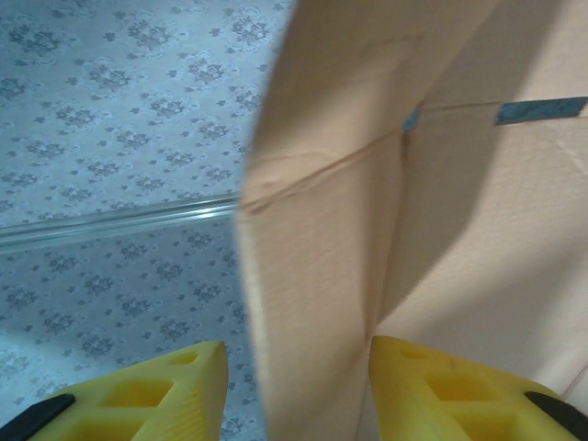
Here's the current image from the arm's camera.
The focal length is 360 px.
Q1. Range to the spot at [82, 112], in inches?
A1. 20.5

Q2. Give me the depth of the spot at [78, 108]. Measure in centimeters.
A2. 51.3

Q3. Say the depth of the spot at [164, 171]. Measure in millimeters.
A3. 664

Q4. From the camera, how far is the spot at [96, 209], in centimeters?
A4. 69.9

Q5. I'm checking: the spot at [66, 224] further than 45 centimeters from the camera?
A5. yep

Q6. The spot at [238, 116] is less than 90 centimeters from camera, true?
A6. yep

